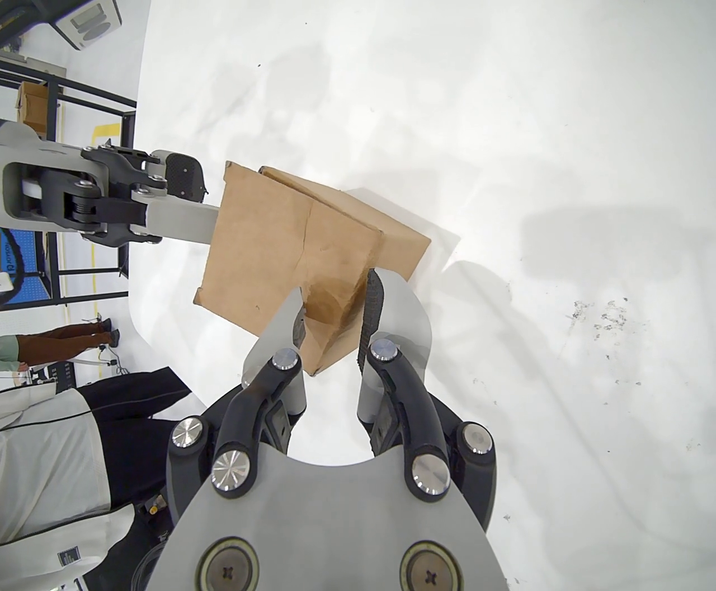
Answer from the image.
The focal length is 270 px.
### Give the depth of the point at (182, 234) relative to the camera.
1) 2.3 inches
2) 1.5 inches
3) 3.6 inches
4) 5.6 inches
4

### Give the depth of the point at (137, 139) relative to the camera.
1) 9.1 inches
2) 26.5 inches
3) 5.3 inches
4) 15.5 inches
4

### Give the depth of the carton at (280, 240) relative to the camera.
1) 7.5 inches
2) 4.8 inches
2

